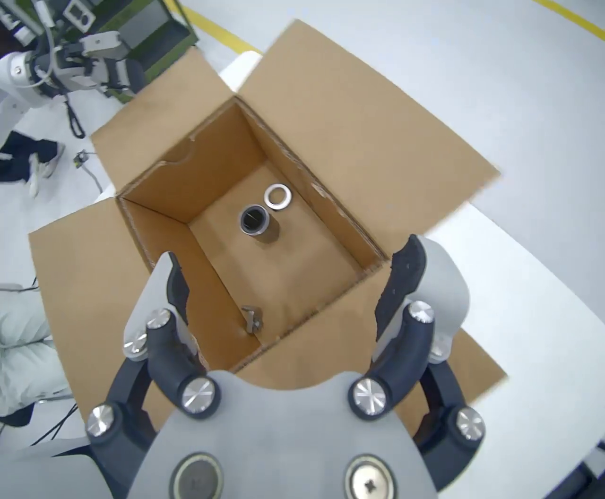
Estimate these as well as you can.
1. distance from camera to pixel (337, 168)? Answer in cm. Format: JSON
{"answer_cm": 24.2}
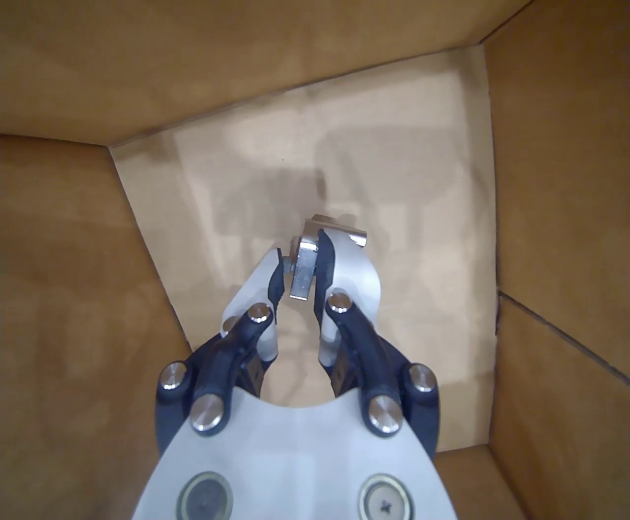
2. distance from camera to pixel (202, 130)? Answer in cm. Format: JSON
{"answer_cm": 12.9}
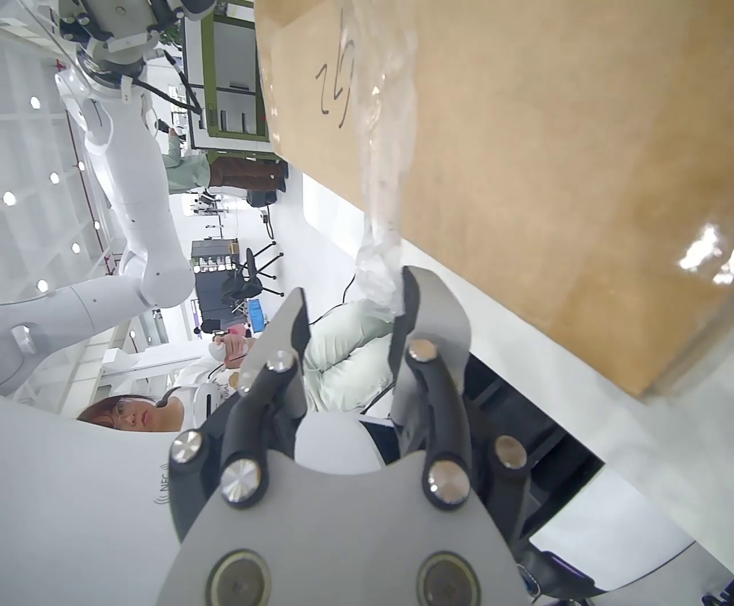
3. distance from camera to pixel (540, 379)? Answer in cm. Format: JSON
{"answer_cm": 22.9}
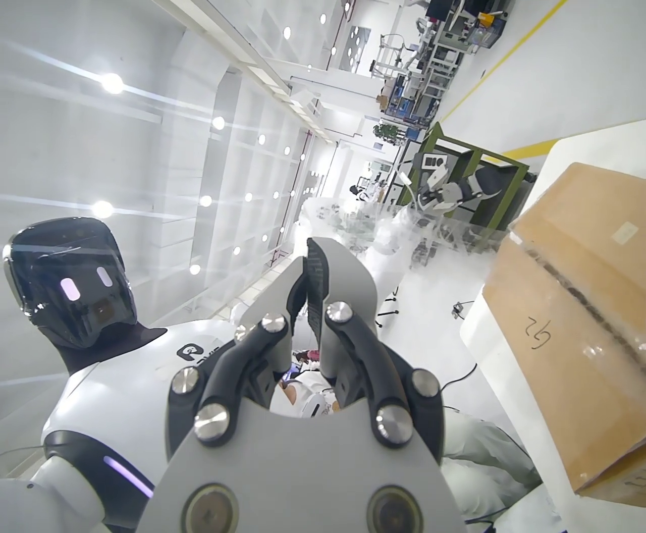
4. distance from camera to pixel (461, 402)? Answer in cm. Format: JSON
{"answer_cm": 140.8}
